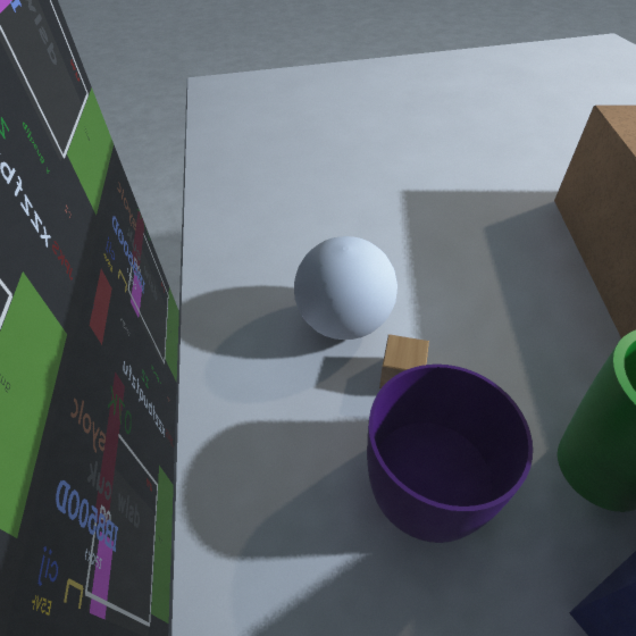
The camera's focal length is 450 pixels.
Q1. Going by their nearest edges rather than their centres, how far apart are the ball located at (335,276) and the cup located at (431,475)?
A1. Around 5 centimetres.

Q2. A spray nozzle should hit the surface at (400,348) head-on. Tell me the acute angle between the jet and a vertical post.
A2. Around 0 degrees.

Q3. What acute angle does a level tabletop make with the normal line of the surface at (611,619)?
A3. Around 0 degrees.

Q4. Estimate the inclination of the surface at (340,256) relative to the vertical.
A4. Around 79 degrees.

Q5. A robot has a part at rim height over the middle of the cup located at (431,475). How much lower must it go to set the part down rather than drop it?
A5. Around 5 centimetres.

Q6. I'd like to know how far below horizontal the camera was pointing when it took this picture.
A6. Around 48 degrees.

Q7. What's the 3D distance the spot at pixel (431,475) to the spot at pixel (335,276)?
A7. Around 11 centimetres.

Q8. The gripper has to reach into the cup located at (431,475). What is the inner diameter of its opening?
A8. Around 6 centimetres.

